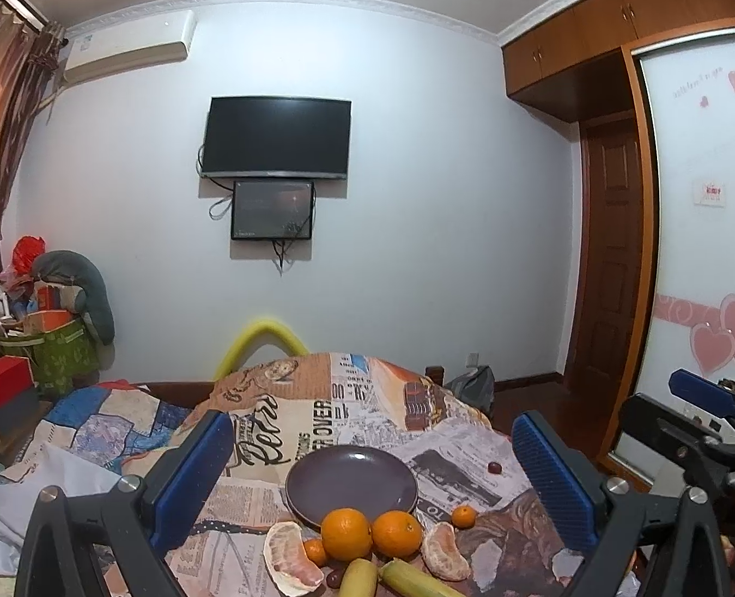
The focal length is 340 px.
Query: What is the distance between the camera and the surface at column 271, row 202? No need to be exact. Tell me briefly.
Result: 151 centimeters, roughly.
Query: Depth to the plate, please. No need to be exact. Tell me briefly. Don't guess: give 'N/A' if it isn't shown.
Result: Looks like 46 centimeters.
